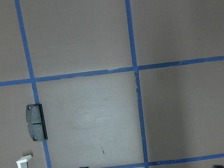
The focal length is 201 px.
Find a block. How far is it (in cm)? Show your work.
Pixel: (36, 122)
Opposite edges: (32, 104), (39, 141)
Span in the image = √((39 - 32)² + (141 - 104)²) = 38 px
True span ≈ 9.0 cm
Depth = focal length × true span / span in the image = 201 × 9.0 / 38 = 47.6 cm
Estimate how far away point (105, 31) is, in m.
0.448
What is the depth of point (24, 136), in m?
0.487
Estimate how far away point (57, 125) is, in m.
0.483
